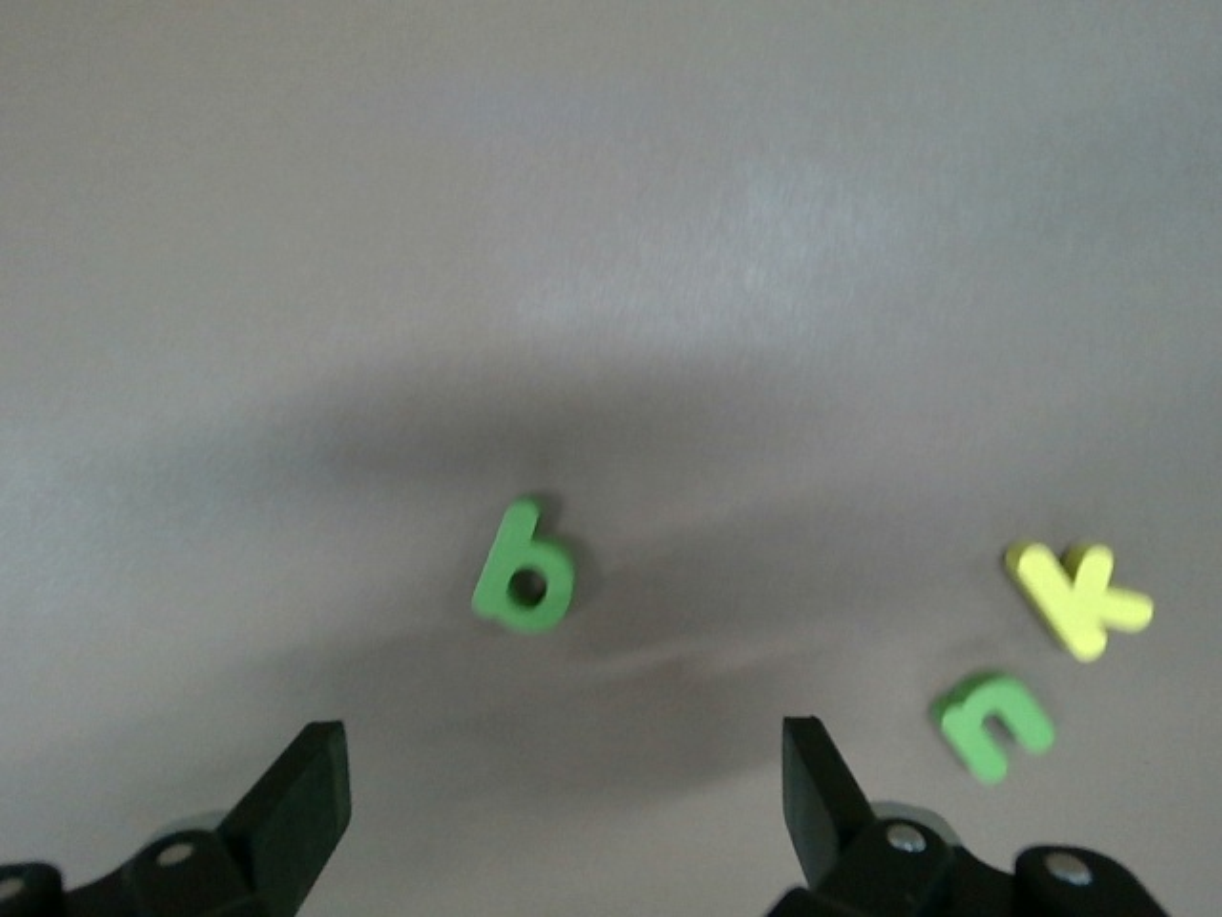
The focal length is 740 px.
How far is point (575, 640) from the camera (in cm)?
19.9
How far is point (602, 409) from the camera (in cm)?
19.0
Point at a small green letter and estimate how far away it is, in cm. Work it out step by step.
Position in the image: (524, 591)
Opposite edges: (489, 551), (574, 586)
Span in the image = √((574 - 489)² + (586 - 551)²) = 92 px
Real span ≈ 2.4 cm
Depth = focal length × real span / span in the image = 740 × 2.4 / 92 = 19.3 cm
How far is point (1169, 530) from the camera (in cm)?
19.0
